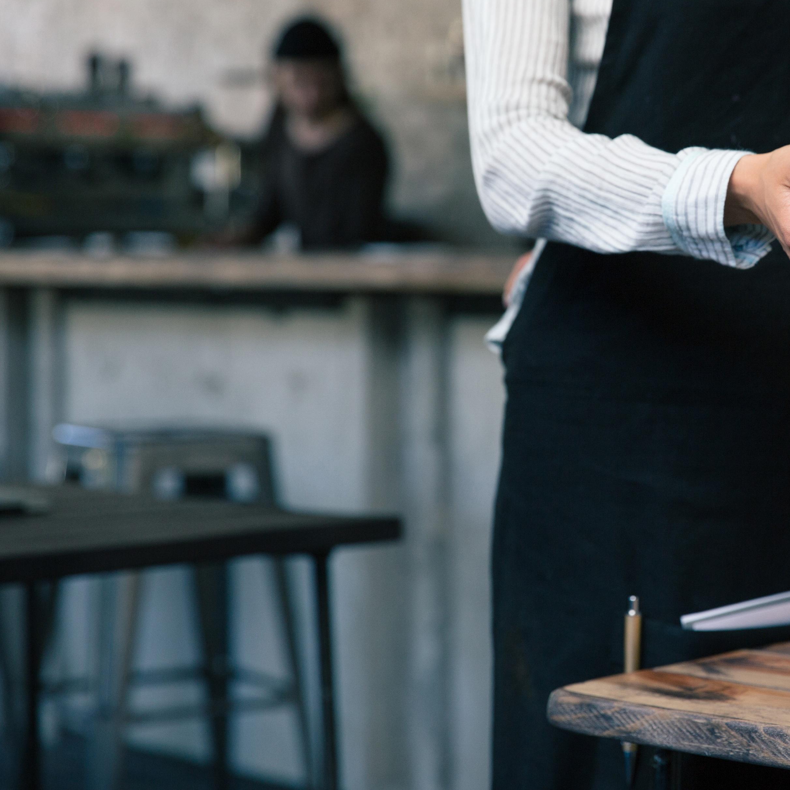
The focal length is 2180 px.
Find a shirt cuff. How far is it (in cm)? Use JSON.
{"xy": [708, 210], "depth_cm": 146.0}
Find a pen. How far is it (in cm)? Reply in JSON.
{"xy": [630, 669], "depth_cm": 159.4}
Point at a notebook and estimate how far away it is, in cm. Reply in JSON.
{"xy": [774, 609], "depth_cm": 160.6}
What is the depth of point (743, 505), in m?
1.628
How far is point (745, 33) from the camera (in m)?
1.642
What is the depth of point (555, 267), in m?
1.688
